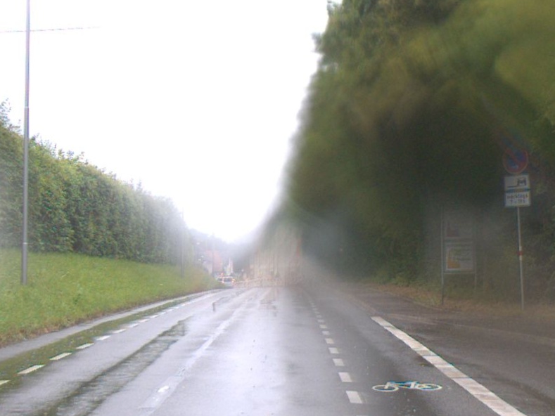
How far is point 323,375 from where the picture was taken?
1403 centimetres

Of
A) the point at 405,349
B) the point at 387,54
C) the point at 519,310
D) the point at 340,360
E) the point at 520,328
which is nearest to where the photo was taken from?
the point at 340,360

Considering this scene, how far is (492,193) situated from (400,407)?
16500mm

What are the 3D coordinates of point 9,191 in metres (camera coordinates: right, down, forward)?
(-7.21, -0.41, 30.73)

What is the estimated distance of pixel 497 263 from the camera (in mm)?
27806

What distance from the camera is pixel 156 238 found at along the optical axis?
6834cm

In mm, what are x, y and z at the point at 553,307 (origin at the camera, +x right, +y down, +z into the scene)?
(5957, 2048, 24384)

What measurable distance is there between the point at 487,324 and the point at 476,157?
18.4ft

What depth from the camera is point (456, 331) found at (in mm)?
21429

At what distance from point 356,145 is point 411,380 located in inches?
799

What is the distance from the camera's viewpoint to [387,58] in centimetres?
2827

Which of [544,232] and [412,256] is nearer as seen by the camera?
[544,232]

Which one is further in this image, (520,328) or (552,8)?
(520,328)

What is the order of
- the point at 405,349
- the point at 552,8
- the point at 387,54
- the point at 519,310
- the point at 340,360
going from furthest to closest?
the point at 387,54
the point at 519,310
the point at 405,349
the point at 340,360
the point at 552,8

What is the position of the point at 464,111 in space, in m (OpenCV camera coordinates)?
(4.40, -2.16, 26.70)

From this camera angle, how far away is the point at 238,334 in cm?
2077

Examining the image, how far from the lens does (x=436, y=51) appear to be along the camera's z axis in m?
24.9

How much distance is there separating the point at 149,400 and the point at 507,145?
15.6 metres

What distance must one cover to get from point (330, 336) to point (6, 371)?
18.9ft

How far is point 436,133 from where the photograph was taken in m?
30.9

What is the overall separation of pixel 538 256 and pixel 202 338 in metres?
10.6

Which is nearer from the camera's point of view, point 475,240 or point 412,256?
point 475,240

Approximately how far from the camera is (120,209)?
174 feet
